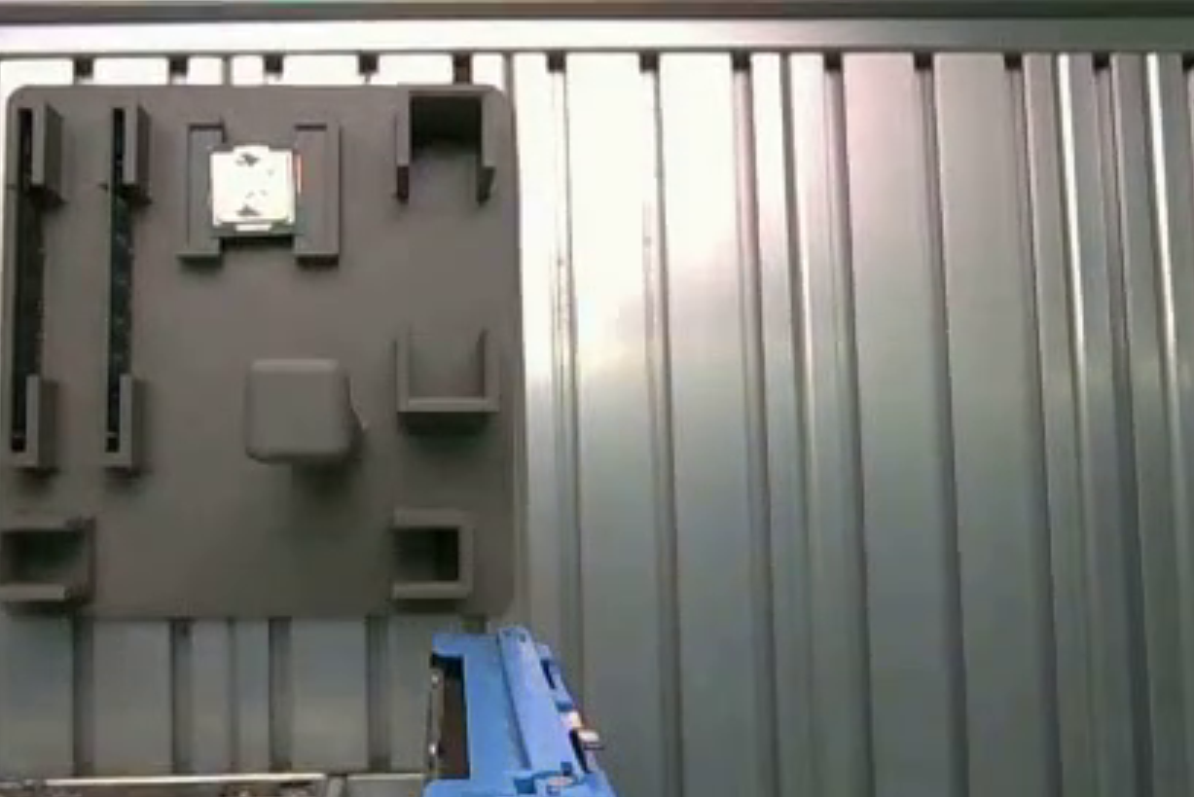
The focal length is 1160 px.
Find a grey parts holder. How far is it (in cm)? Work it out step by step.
Location: (264, 287)
Endpoints: (257, 618), (261, 90)
Apparent span = √((261 - 257)² + (618 - 90)²) = 528 px
Actual span ≈ 21.6 cm
Depth = focal length · actual span / apparent span = 1160 · 21.6 / 528 = 47.5 cm
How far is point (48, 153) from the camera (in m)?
0.452
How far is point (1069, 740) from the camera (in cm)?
47.9
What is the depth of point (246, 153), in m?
0.461
